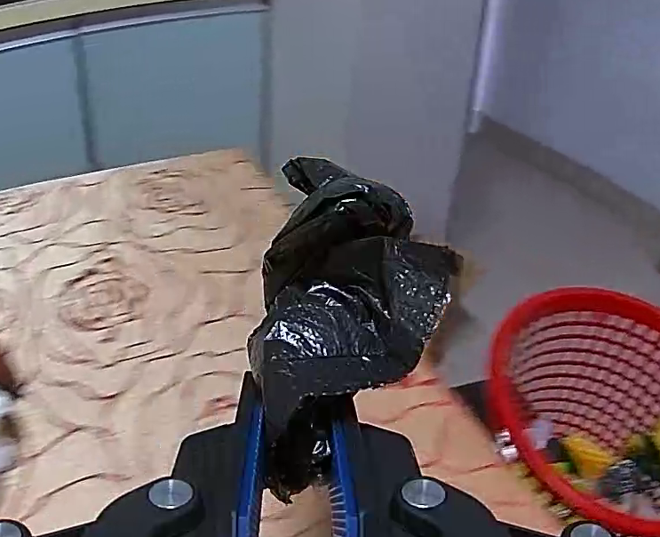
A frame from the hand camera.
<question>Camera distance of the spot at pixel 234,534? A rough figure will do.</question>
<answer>Somewhere near 0.07 meters.</answer>
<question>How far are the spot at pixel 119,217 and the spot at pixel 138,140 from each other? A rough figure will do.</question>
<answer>It's about 0.66 meters.</answer>
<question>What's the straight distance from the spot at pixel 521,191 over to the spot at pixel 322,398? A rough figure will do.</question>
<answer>~2.04 meters</answer>
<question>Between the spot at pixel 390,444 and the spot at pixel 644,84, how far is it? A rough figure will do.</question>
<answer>2.09 meters</answer>
